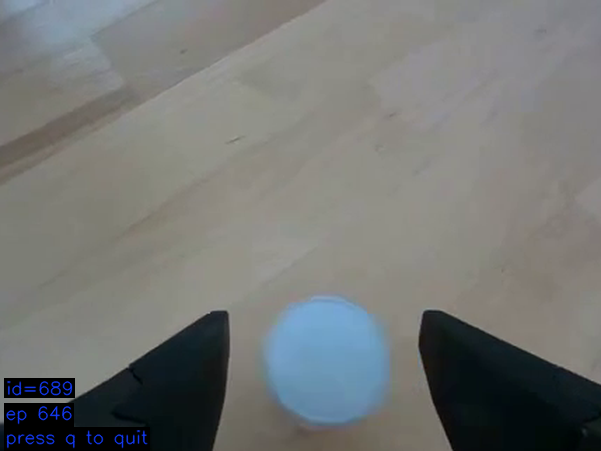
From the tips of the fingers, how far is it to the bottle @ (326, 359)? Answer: 1.5 centimetres
